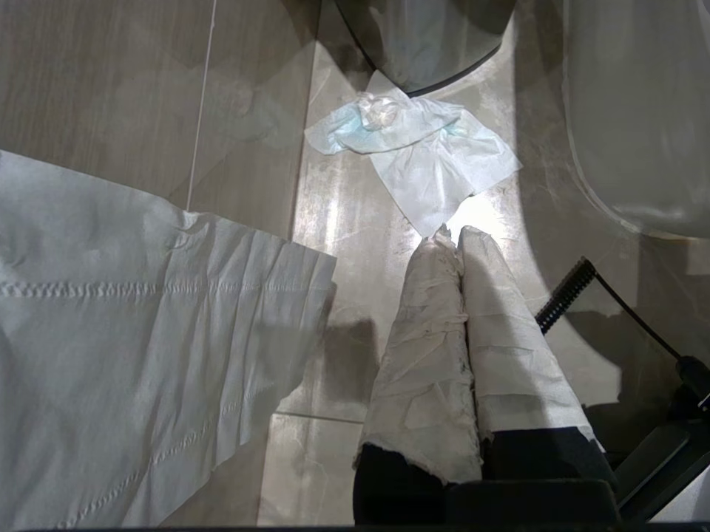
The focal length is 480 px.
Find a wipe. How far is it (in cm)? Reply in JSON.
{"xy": [439, 156], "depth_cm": 62.7}
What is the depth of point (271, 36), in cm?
48.5
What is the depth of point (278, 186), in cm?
56.3
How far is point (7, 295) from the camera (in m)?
0.09
